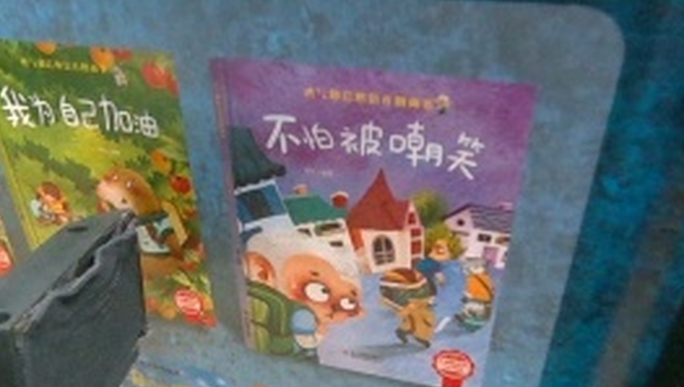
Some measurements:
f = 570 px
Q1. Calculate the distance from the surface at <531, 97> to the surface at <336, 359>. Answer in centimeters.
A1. 5.2 centimeters.

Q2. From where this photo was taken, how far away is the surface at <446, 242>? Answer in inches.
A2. 3.0 inches.

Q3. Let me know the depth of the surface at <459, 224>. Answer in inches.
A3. 2.9 inches.

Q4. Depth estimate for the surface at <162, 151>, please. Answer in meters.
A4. 0.083 meters.

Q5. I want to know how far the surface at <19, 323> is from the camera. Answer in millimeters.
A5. 62 millimeters.

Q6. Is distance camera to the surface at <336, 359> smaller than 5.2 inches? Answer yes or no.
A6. Yes.

